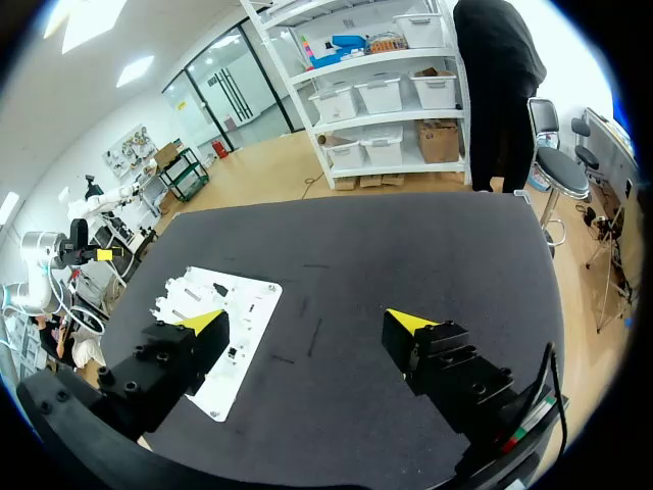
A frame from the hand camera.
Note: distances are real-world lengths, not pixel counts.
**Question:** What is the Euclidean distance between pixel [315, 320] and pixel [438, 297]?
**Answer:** 175 millimeters

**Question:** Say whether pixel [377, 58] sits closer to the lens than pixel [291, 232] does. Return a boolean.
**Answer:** False

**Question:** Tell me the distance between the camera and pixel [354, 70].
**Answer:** 1208 millimeters

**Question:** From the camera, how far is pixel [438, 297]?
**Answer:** 248 millimeters

